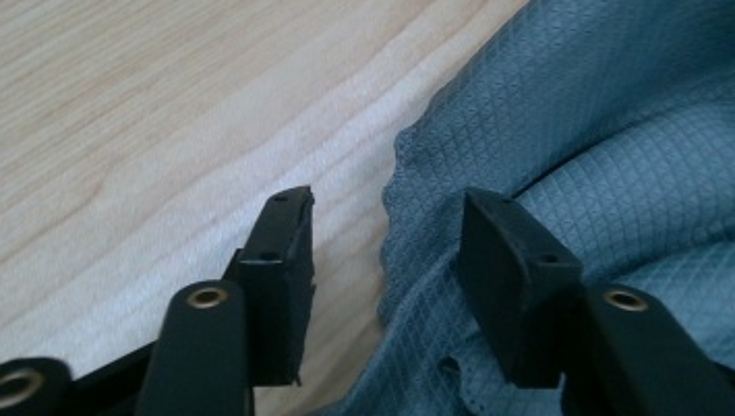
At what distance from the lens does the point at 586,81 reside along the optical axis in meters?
0.101

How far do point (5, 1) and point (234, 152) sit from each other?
97 mm

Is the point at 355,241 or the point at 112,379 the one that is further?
the point at 355,241

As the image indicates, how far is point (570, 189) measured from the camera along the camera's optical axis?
100 mm

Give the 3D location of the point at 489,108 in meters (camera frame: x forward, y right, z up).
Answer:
(0.095, 0.025, 0.021)

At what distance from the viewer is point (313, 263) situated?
0.370 ft

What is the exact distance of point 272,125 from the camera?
129 millimetres

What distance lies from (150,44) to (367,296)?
0.337 feet

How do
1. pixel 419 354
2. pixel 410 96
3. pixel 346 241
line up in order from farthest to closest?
pixel 410 96 → pixel 346 241 → pixel 419 354

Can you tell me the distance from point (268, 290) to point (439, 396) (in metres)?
0.041

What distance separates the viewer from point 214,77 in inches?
5.25

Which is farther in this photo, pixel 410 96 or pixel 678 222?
pixel 410 96

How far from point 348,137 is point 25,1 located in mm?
116

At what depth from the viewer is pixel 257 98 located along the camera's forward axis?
13.2cm

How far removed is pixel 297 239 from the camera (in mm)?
81

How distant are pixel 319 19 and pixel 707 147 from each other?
11.4 cm

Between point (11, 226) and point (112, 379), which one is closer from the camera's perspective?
point (112, 379)

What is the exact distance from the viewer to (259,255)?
0.073 meters

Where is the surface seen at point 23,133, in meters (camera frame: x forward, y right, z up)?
(0.120, -0.097, 0.021)

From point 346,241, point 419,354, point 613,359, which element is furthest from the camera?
point 346,241

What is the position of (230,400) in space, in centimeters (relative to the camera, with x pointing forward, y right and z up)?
(5.0, -1.5, -2.2)

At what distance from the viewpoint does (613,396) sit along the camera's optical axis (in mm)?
55

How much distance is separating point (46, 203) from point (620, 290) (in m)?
0.130
